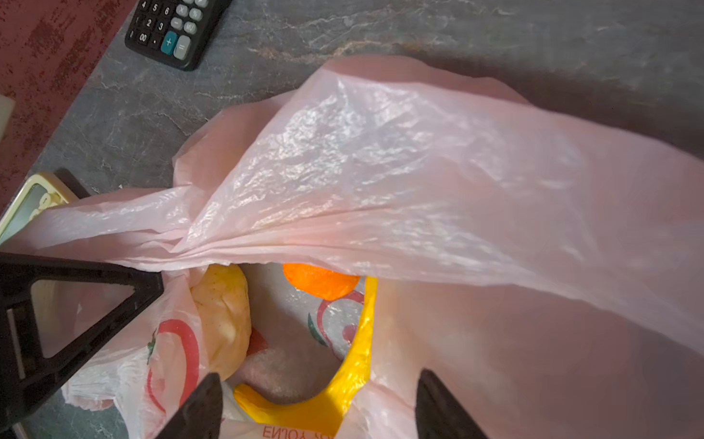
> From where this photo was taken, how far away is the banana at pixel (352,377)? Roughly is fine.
193 millimetres
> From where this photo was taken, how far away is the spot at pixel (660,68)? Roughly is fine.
222 millimetres
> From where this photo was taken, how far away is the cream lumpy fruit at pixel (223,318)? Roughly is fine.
199 millimetres
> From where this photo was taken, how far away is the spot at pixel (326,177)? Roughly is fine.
121 millimetres
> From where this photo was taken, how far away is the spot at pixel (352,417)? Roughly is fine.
170 millimetres
